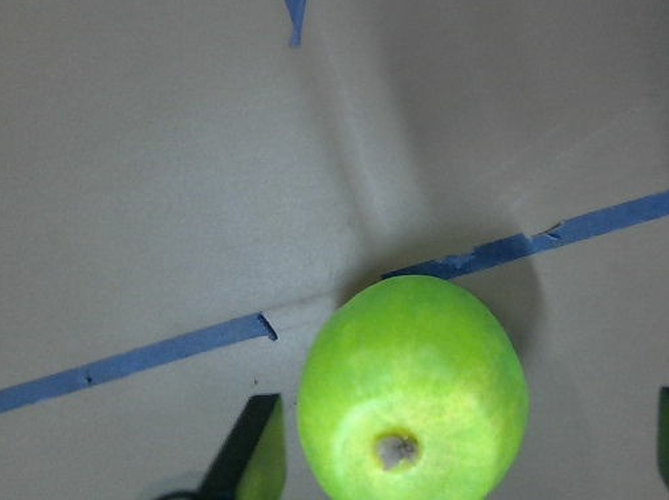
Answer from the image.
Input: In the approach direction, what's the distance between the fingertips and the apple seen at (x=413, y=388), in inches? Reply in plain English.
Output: The remaining forward travel before the fingers are even with the apple seen at (x=413, y=388) is 1.1in.
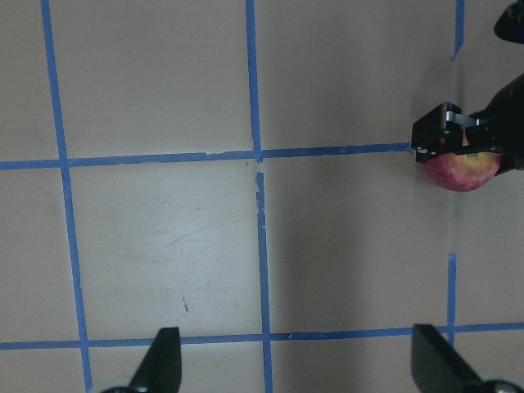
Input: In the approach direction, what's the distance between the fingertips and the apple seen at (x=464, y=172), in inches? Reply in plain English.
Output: The remaining forward travel before the fingers are even with the apple seen at (x=464, y=172) is 9.7in.
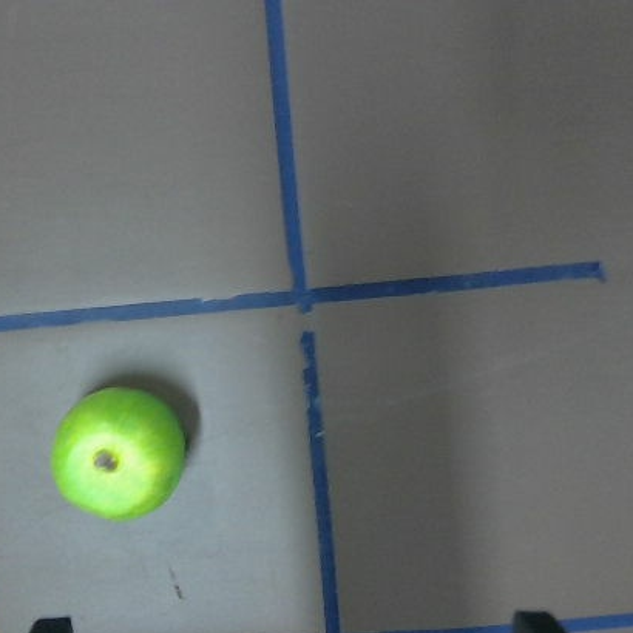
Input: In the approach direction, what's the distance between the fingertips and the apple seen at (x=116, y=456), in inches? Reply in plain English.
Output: The remaining forward travel before the fingers are even with the apple seen at (x=116, y=456) is 9.6in.
